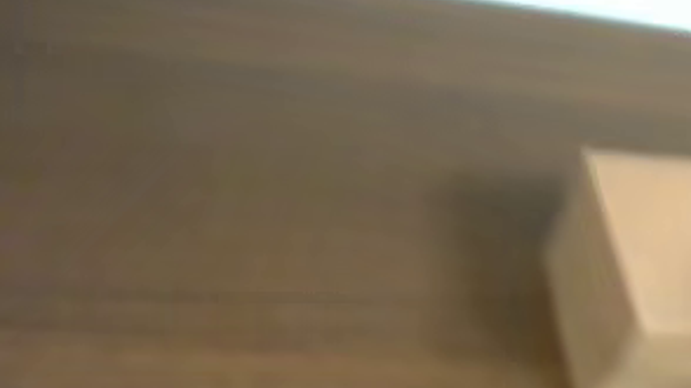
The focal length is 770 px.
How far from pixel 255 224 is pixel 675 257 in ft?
0.902

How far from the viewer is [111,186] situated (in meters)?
0.547

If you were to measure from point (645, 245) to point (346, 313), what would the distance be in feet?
0.622

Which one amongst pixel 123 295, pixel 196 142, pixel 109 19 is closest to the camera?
pixel 123 295

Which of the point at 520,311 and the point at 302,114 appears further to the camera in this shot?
the point at 302,114

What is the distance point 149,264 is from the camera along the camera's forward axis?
1.650 feet

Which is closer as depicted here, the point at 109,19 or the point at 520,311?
the point at 520,311

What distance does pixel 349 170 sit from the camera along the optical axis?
577 mm

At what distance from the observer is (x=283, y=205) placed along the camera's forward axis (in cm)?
54.7

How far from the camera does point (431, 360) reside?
1.525ft

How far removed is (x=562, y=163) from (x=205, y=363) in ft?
1.042

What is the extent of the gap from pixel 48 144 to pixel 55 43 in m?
0.114

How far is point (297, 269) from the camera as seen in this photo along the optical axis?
508mm

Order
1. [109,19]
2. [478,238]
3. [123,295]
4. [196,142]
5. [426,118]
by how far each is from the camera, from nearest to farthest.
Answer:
[123,295] → [478,238] → [196,142] → [426,118] → [109,19]

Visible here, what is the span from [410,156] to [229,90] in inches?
5.85

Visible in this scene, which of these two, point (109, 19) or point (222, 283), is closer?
point (222, 283)

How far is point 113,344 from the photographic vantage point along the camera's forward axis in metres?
0.462

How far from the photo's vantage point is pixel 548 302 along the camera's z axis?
1.647 ft

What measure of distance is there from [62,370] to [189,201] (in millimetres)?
141

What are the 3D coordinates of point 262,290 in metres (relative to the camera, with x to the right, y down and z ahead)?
(-0.050, 0.061, 0.495)

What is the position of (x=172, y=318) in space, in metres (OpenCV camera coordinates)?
(-0.099, 0.075, 0.476)

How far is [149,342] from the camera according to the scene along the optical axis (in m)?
0.463

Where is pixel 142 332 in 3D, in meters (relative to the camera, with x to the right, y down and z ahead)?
(-0.114, 0.081, 0.468)
